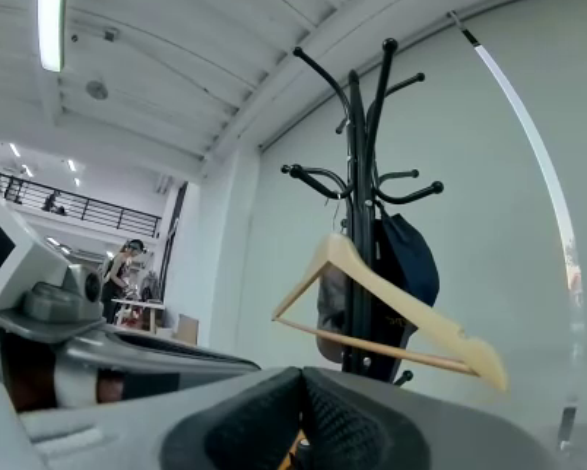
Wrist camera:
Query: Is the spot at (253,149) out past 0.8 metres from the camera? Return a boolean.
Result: True
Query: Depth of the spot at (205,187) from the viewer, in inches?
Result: 102.5
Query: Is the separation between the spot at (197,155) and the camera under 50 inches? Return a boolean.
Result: False
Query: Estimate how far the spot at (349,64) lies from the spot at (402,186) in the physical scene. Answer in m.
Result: 0.985
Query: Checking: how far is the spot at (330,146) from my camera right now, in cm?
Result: 126.2
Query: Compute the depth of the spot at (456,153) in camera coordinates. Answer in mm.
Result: 677
